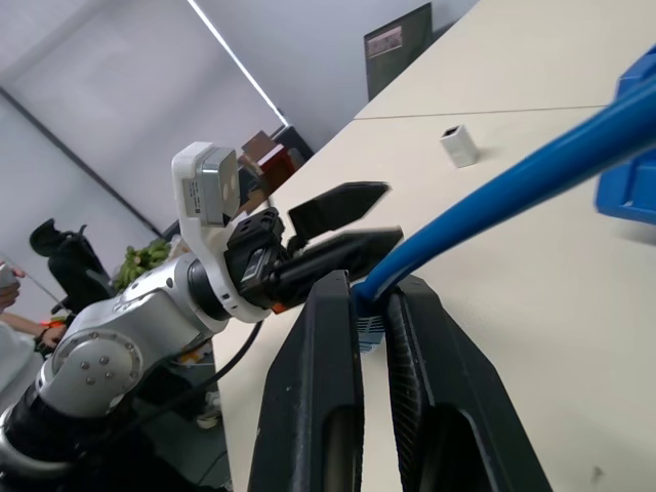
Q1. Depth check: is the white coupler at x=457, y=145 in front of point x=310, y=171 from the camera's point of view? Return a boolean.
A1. true

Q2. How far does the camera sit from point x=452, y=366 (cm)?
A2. 6.5 cm or so.

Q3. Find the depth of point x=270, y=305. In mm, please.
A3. Close to 241 mm.

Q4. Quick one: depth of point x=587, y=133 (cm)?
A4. Close to 5.0 cm.

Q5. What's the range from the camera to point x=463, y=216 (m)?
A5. Around 0.062 m.

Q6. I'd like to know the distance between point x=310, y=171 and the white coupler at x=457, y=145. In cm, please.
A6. That's roughly 34.0 cm.

